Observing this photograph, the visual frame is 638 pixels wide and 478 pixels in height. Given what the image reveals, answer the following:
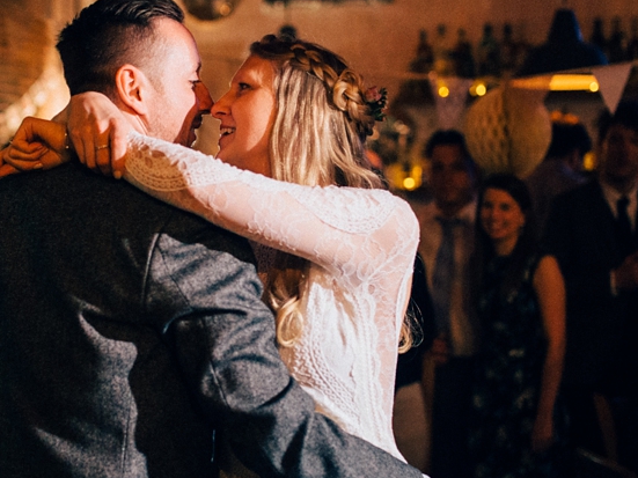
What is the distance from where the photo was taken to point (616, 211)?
431 centimetres

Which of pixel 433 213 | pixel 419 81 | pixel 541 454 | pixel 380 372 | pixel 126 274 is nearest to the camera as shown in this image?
pixel 126 274

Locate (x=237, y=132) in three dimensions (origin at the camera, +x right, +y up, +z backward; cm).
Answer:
(-11, 15, -156)

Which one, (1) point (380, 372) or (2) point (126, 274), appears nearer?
(2) point (126, 274)

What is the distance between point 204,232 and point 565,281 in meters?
3.15

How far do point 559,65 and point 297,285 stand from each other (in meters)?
4.24

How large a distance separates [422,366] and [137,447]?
3178mm

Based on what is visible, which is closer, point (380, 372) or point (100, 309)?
point (100, 309)

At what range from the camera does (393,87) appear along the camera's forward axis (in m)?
6.45

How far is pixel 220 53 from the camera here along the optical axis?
8020mm

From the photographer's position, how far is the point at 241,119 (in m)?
1.55

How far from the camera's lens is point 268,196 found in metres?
1.35

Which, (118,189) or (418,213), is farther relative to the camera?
(418,213)

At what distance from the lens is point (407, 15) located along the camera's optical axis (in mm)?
7508

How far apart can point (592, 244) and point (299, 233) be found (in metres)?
3.05

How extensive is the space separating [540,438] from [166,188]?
2727mm

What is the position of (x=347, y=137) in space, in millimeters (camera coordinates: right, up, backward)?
(39, 141, -1583)

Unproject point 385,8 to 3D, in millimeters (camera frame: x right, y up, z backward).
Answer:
(430, 1524, -7576)

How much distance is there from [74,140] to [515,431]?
274cm

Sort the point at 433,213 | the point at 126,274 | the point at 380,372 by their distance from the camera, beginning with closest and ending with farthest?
the point at 126,274, the point at 380,372, the point at 433,213

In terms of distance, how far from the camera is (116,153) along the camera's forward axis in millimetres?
1311

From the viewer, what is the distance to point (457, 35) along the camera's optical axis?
725 cm

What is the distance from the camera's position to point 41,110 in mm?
8030
